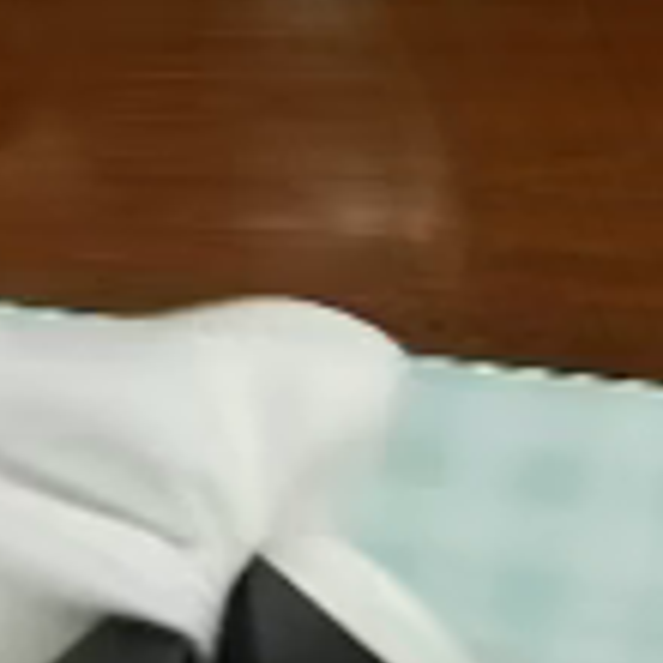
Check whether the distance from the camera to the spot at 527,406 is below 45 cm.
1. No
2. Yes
1
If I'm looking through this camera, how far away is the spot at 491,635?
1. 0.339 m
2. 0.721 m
2
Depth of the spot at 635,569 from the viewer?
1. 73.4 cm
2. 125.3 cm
1
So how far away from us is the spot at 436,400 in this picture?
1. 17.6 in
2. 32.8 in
2
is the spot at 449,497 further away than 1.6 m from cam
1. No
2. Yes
1
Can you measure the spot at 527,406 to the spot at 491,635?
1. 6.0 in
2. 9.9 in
1
